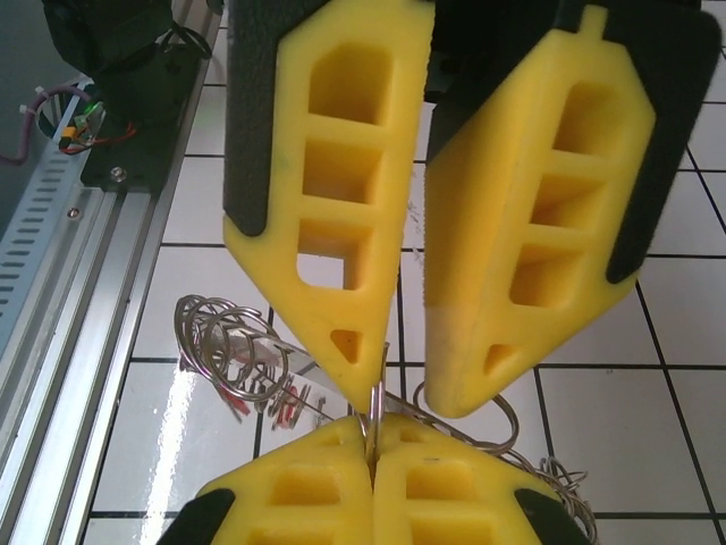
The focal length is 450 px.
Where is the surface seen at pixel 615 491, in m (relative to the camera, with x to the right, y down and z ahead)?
(0.168, 0.142, 0.294)

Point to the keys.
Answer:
[285,355]

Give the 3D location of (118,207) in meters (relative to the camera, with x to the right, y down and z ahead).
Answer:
(-0.213, -0.061, 0.389)

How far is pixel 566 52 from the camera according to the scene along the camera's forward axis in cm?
6.2

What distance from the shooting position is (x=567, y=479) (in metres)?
0.286

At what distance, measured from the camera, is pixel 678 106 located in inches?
2.62

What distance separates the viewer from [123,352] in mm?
327

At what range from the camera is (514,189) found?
0.220 ft

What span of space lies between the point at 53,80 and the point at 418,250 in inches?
16.58

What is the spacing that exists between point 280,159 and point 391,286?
0.081 feet

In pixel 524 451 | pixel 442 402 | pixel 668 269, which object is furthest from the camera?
pixel 668 269

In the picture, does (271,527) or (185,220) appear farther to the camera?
(185,220)

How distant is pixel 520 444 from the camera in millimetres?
306

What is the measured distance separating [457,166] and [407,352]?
10.06 inches

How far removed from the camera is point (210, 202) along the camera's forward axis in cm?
39.4

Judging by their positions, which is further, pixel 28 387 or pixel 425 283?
pixel 28 387

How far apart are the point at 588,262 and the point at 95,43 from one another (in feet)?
1.276

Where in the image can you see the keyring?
(374,400)

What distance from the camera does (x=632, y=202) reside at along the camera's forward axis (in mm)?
70
